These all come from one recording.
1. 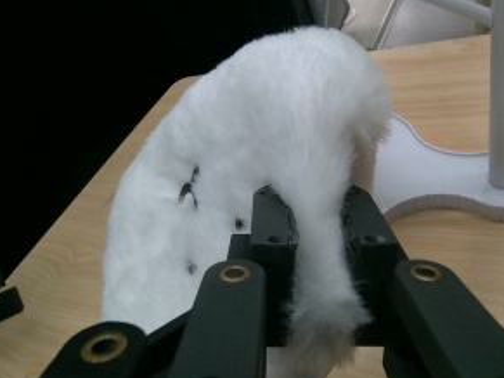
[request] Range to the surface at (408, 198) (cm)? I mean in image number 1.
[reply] 28.2 cm.
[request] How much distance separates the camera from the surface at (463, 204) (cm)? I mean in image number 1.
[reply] 26.5 cm.
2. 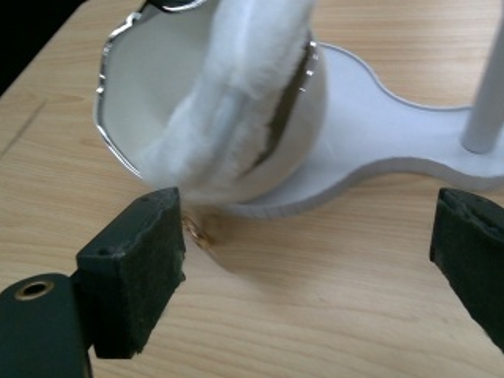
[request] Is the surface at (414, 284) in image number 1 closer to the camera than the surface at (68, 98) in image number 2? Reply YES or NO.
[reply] YES.
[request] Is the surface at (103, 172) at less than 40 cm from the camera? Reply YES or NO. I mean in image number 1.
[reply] NO.
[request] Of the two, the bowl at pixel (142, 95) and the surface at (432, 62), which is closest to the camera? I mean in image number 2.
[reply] The bowl at pixel (142, 95).
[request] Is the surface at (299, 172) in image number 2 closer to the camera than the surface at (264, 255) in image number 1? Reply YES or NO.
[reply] NO.
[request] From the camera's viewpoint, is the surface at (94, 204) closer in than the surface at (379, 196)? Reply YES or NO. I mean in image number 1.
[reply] NO.
